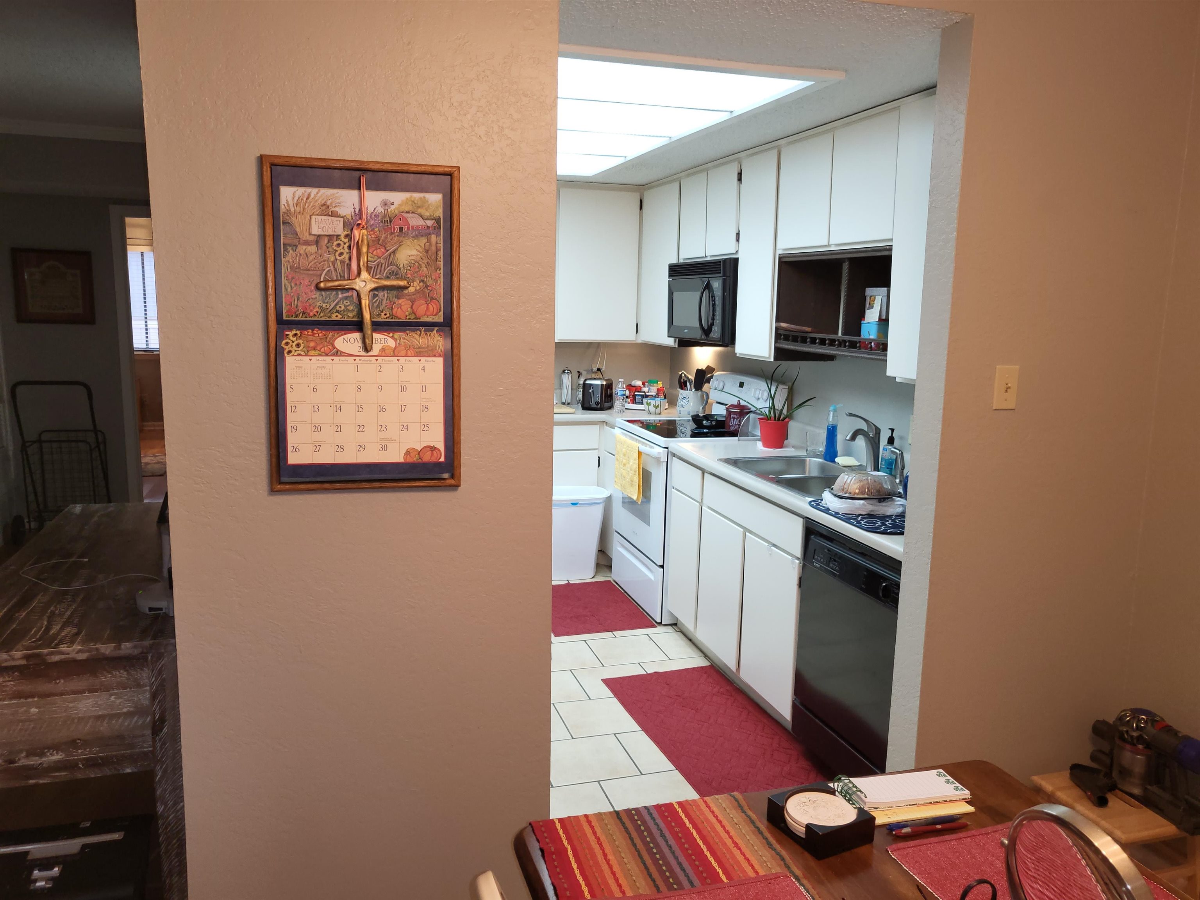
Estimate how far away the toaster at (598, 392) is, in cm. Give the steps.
Edge pixels: (597, 375), (597, 410)
True size: about 21.2 cm
Size in the image = 410 - 375 = 35 px
Focal length: about 900 px
Depth = focal length * true size / size in the image = 900 * 21.2 / 35 = 545.1 cm
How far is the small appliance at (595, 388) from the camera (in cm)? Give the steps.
Edge pixels: (597, 369), (597, 411)
True size: about 24.6 cm
Size in the image = 411 - 369 = 42 px
Depth = focal length * true size / size in the image = 900 * 24.6 / 42 = 527.1 cm
